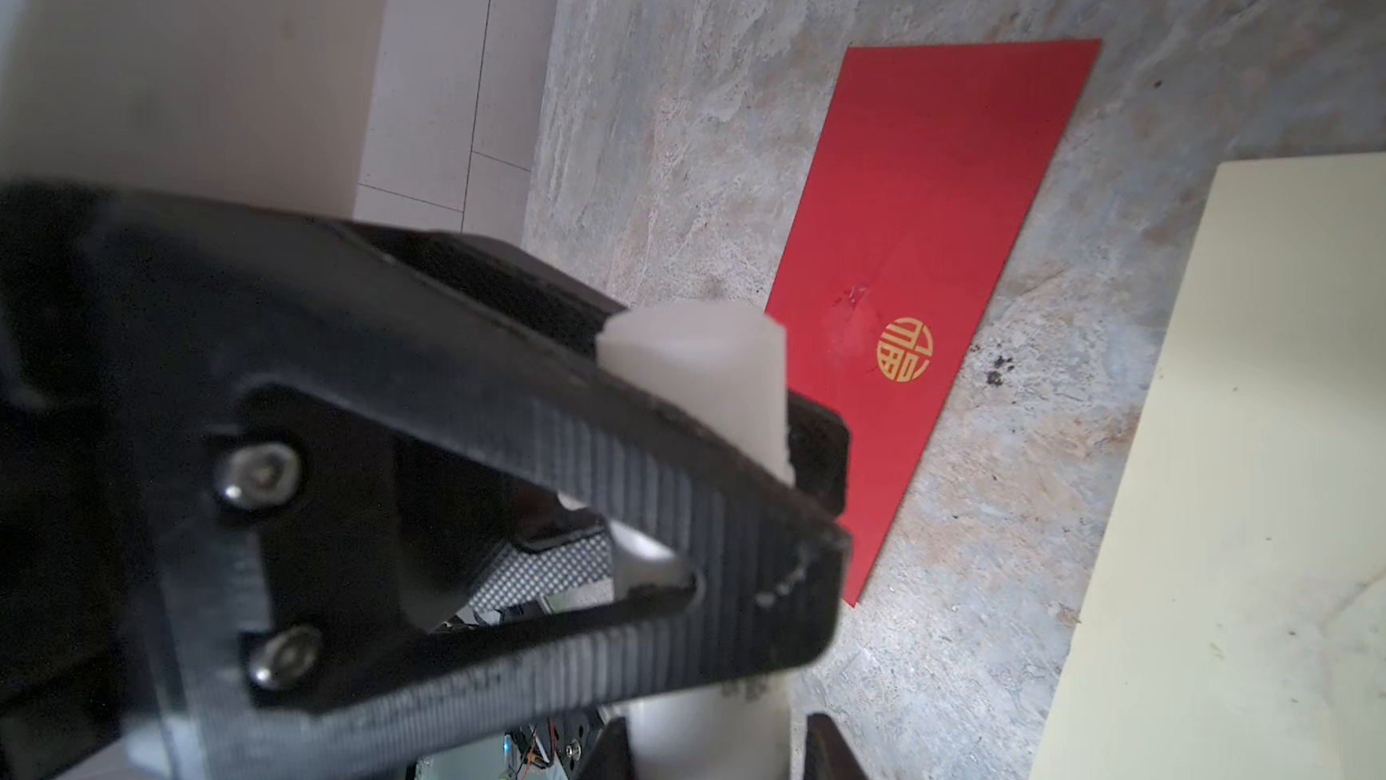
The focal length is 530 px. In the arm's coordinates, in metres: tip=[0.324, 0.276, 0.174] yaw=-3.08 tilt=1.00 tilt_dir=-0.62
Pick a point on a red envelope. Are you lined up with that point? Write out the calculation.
Red envelope: at (948, 213)
Spot straight below the gripper: (1034, 613)
Error right in the image: about -0.021 m
Error up in the image: about 0.147 m
Image right, in the arm's axes = (cos(yaw), sin(yaw)) = (cos(-3.08), sin(-3.08)) = (-0.998, -0.062)
Image up, in the arm's axes = (-sin(yaw), cos(yaw)) = (0.062, -0.998)
Move = error right * image right + error up * image up = -0.021 * (-0.998, -0.062) + 0.147 * (0.062, -0.998) = (0.030, -0.145) m
Target = tip + move = (0.324, 0.276) + (0.030, -0.145) = (0.354, 0.131) m
Distance to move = sqrt(0.030^2 + (-0.145)^2) = 0.148 m
Lined up (within 0.02 m)? 0.148 >= 0.02, so no
